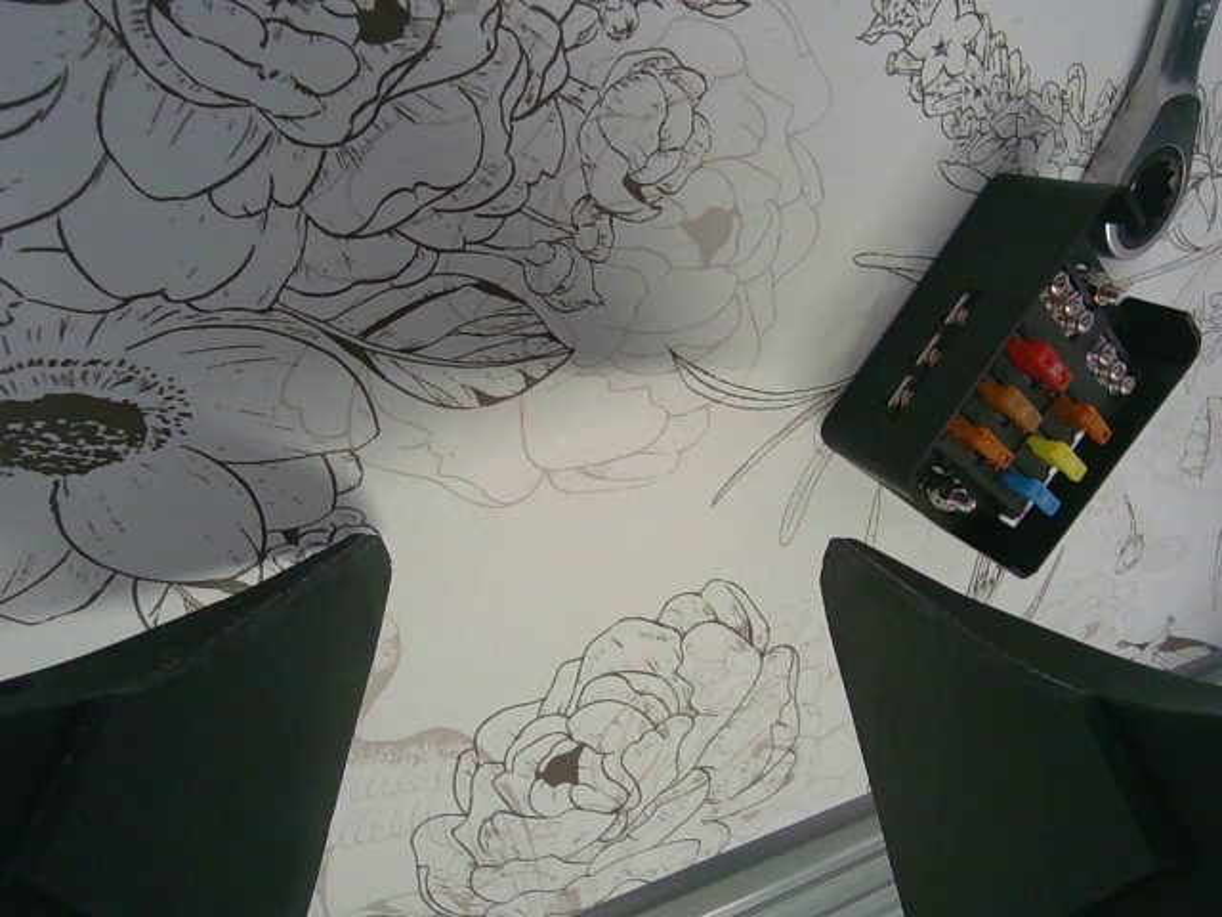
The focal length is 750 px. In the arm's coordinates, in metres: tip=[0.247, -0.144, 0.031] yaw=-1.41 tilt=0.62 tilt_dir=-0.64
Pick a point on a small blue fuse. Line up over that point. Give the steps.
Small blue fuse: at (1028, 488)
Where the gripper would land: (528, 490)
Gap right in the picture ≈ 0.140 m
Gap up in the picture ≈ -0.019 m
Picture right, in the arm's axes = (cos(yaw), sin(yaw)) = (cos(-1.41), sin(-1.41)) = (0.160, -0.987)
Picture up, in the arm's axes = (-sin(yaw), cos(yaw)) = (0.987, 0.160)
Move = gap right × picture right + gap up × picture up = 0.140 × (0.160, -0.987) + (-0.019) × (0.987, 0.160) = (0.004, -0.141) m
New position = tip + move = (0.247, -0.144) + (0.004, -0.141) = (0.251, -0.285) m
Length of the move = √(0.004² + (-0.141)²) = 0.141 m
Lined up already (within 0.02 m)? 0.141 ≥ 0.02, so no
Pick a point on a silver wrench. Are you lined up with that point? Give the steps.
Silver wrench: at (1142, 153)
Where the gripper would land: (528, 490)
Gap right in the picture ≈ 0.180 m
Gap up in the picture ≈ 0.068 m
Picture right, in the arm's axes = (cos(yaw), sin(yaw)) = (cos(-1.41), sin(-1.41)) = (0.160, -0.987)
Picture up, in the arm's axes = (-sin(yaw), cos(yaw)) = (0.987, 0.160)
Move = gap right × picture right + gap up × picture up = 0.180 × (0.160, -0.987) + 0.068 × (0.987, 0.160) = (0.096, -0.167) m
New position = tip + move = (0.247, -0.144) + (0.096, -0.167) = (0.343, -0.311) m
Length of the move = √(0.096² + (-0.167)²) = 0.193 m
Lined up (within 0.02 m)? 0.193 ≥ 0.02, so no
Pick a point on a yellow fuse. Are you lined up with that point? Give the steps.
Yellow fuse: at (1058, 453)
Where the gripper would land: (528, 490)
Gap right in the picture ≈ 0.146 m
Gap up in the picture ≈ -0.007 m, ignoring height (the point only appears above the landing spot because of the viewpoint)
Picture right, in the arm's axes = (cos(yaw), sin(yaw)) = (cos(-1.41), sin(-1.41)) = (0.160, -0.987)
Picture up, in the arm's axes = (-sin(yaw), cos(yaw)) = (0.987, 0.160)
Move = gap right × picture right + gap up × picture up = 0.146 × (0.160, -0.987) + (-0.007) × (0.987, 0.160) = (0.016, -0.145) m
New position = tip + move = (0.247, -0.144) + (0.016, -0.145) = (0.263, -0.289) m
Length of the move = √(0.016² + (-0.145)²) = 0.146 m
Lined up (within 0.02 m)? 0.146 ≥ 0.02, so no
